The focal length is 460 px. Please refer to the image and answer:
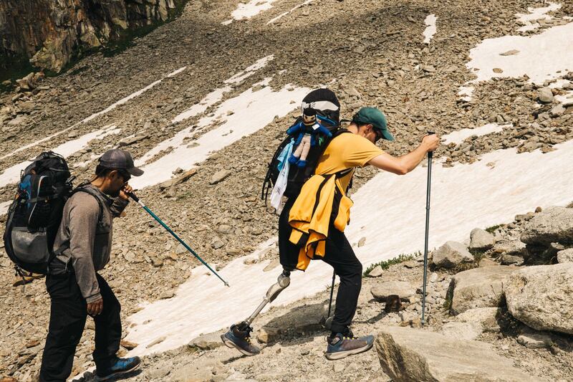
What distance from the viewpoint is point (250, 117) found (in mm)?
23188

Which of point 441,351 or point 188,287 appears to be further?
point 188,287

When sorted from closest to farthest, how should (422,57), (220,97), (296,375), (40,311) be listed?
(296,375)
(40,311)
(422,57)
(220,97)

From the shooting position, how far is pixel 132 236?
15797mm

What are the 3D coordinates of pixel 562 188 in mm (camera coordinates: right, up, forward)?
(6172, 48, 10344)

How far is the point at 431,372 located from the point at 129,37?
44774mm

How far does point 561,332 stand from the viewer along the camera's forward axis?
4656mm

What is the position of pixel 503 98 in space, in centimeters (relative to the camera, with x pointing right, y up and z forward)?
(847, 361, 1809)

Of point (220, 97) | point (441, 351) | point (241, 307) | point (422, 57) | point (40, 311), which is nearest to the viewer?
point (441, 351)

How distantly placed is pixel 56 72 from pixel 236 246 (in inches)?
1354

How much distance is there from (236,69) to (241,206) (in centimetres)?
1779

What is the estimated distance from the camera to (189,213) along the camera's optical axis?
53.9ft

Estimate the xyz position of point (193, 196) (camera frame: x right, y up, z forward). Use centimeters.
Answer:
(-350, -22, 1745)

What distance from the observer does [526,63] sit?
20.7 meters

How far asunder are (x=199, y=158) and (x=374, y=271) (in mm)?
13292

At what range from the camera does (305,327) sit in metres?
6.96

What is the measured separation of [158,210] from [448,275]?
39.7ft

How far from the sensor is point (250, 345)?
6352 millimetres

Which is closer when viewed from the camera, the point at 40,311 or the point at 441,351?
the point at 441,351

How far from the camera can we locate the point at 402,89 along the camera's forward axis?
20.9 metres

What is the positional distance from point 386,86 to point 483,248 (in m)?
14.8

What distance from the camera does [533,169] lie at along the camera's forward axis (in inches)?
488
